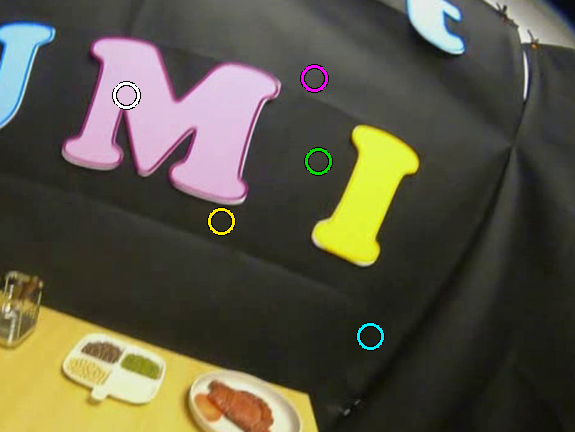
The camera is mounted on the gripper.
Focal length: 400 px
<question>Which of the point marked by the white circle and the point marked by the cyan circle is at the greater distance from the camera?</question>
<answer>the point marked by the cyan circle</answer>
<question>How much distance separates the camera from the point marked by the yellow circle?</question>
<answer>74.9 cm</answer>
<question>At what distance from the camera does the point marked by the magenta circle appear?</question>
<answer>76.0 cm</answer>
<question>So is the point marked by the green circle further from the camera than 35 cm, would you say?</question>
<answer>yes</answer>
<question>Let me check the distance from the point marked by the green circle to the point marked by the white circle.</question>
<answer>37.6 cm</answer>
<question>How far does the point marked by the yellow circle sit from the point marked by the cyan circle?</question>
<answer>44.1 cm</answer>
